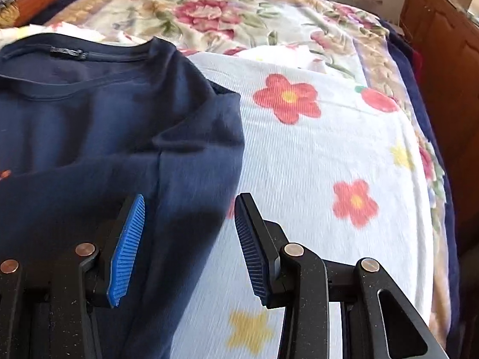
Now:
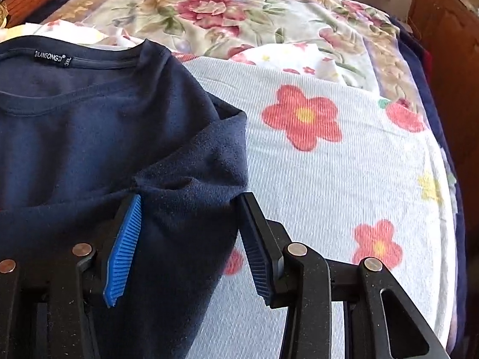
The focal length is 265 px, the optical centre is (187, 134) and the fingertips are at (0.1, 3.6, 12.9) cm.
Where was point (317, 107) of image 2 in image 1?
[300, 90]
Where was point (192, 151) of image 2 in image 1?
[196, 119]
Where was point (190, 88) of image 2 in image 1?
[193, 75]
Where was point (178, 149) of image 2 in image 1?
[188, 119]
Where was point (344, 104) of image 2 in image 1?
[324, 89]
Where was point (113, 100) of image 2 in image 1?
[128, 85]
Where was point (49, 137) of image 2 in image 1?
[72, 116]
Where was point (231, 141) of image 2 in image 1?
[229, 110]
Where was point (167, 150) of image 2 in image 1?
[179, 121]
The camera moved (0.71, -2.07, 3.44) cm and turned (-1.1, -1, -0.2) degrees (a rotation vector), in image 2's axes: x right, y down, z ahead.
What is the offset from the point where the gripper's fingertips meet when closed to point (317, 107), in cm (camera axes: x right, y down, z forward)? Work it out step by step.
Same point in image 1: (300, 90)
Lens distortion: too large to triangulate
Depth by eye ≈ 16.5 cm
Right of the camera ≈ 8.9 cm
Down from the camera ≈ -1.9 cm
From the fingertips = (right, down, depth) - fingertips = (8.9, -1.9, 16.5) - (0.1, 3.6, 12.9) = (8.8, -5.5, 3.6) cm
If I closed now, would that point be between the fingertips? no
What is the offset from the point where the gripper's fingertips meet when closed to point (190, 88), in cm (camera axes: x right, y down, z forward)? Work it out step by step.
Same point in image 1: (193, 75)
Lens distortion: small
Without the rotation = (193, 75) rotated by (1.1, 1, 0.2) degrees = (198, 70)
Disparity in y = 70 - 88 = -18 px
Pixels from centre = 70 - 134 = -64 px
Depth = (focal length * move down - pixels from centre * move ahead) / disparity = (265 * (-2.07) - (-64) * 3.44) / (-18) = (-548.55 - (-220.16)) / (-18) = -328.39 / (-18) = 18.2 cm
Right of the camera = (x - centre x) * depth / focal length = (190 - 187) * 18.2 / 265 = 0.2 cm
Down from the camera = (y - centre y) * depth / focal length = (88 - 134) * 18.2 / 265 = -3.2 cm
From the fingertips = (right, down, depth) - fingertips = (0.2, -3.2, 18.2) - (0.1, 3.6, 12.9) = (0.1, -6.8, 5.3) cm
If I closed now, would that point be between the fingertips? no
